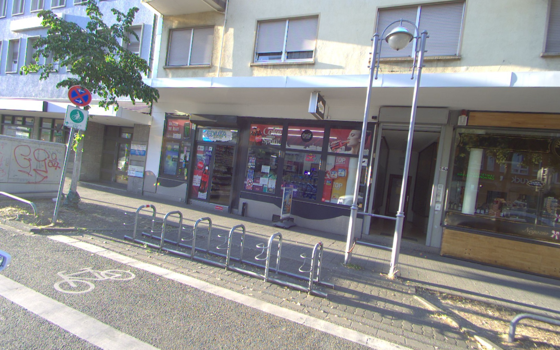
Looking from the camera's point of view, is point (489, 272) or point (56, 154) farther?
point (56, 154)

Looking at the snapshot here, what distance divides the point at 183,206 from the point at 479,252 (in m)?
8.92

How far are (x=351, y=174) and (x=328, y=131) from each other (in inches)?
55.4

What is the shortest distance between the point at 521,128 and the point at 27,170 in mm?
12940

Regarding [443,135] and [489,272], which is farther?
[443,135]

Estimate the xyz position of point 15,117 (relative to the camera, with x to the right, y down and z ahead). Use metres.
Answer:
(-14.25, -3.39, 15.39)

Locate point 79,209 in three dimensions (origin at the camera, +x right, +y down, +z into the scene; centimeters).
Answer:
(-504, 63, 718)

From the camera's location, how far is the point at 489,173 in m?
15.5

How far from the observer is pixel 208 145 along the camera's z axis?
34.3 feet

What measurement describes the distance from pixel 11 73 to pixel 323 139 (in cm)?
1813

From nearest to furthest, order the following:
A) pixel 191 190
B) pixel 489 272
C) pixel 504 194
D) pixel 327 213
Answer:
1. pixel 489 272
2. pixel 327 213
3. pixel 191 190
4. pixel 504 194

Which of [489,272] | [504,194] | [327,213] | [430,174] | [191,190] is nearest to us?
[489,272]

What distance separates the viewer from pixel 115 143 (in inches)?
566

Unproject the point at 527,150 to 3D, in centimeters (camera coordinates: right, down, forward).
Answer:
(578, -74, 676)

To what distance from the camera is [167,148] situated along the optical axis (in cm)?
1122

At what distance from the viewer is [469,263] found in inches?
276

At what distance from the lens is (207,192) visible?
1042 cm

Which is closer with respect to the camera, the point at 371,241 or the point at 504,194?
the point at 371,241

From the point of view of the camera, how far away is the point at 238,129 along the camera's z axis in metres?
9.85

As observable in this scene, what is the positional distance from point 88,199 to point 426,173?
1185 centimetres

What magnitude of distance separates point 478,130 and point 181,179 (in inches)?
377

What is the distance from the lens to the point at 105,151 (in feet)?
45.5

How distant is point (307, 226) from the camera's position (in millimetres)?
8897
